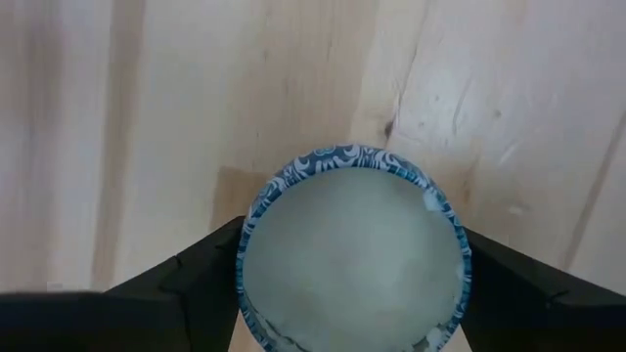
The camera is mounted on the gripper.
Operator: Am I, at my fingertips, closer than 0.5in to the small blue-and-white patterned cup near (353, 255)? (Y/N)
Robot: N
